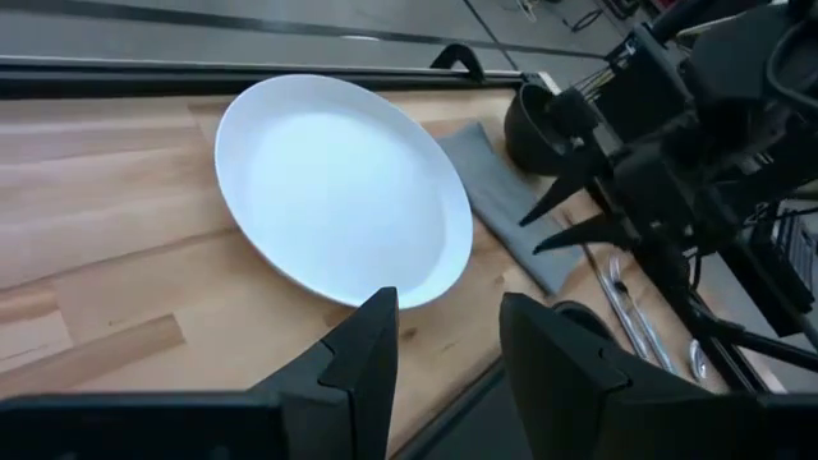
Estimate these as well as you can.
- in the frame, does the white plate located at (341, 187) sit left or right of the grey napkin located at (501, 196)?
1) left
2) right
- 1)
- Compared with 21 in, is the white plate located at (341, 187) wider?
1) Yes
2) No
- 2)
